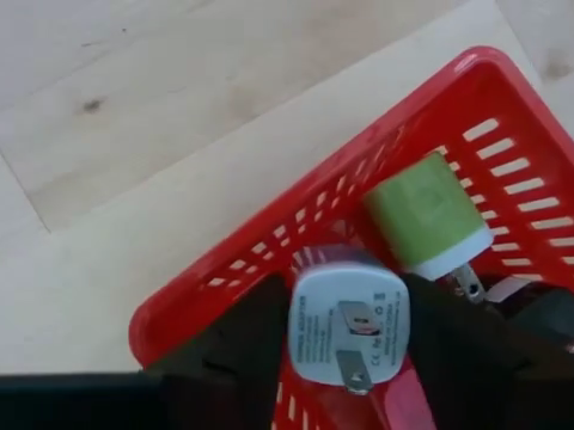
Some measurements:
Ranking the white plug adapter at [350, 329] and the surface at [346, 26] by depth, the farther comes out as the surface at [346, 26].
Ranking the surface at [309, 191] and the surface at [209, 177] by depth, the farther comes out as the surface at [209, 177].
Ranking the green adapter at [427, 221] and the surface at [449, 400] by depth, the farther comes out as the green adapter at [427, 221].
Ranking the surface at [31, 121] and the surface at [403, 405] by depth, the farther comes out as the surface at [31, 121].
The surface at [549, 124] has a depth from the camera of ten centimetres.
distance from the white plug adapter at [350, 329] to the green adapter at [427, 221] is roughly four centimetres
